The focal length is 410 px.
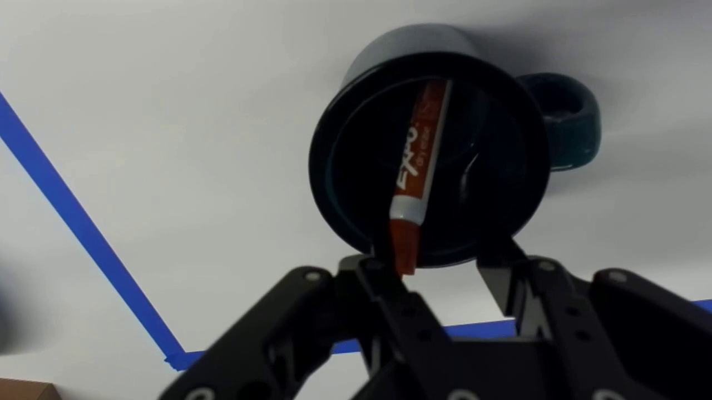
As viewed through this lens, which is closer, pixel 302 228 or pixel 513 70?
pixel 513 70

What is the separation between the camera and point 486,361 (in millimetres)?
89

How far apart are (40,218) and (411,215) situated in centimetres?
31.5

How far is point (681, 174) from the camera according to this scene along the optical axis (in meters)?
0.267

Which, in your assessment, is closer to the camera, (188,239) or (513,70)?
(513,70)

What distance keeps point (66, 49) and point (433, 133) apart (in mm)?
231

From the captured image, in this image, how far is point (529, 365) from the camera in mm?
88

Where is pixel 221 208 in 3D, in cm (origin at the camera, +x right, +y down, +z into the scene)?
(-10.4, 0.5, 31.1)

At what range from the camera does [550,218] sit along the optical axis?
0.294 metres

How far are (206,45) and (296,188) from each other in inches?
4.27

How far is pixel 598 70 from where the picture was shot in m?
0.235

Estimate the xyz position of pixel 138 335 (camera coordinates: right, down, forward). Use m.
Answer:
(-0.219, 0.133, 0.406)

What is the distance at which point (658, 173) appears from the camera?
26.8 cm

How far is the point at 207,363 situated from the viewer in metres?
0.086

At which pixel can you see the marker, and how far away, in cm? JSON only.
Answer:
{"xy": [417, 155], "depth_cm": 19.7}

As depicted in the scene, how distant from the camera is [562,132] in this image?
0.179 meters

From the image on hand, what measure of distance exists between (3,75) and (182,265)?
179mm

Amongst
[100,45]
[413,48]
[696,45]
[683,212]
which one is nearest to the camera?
[413,48]
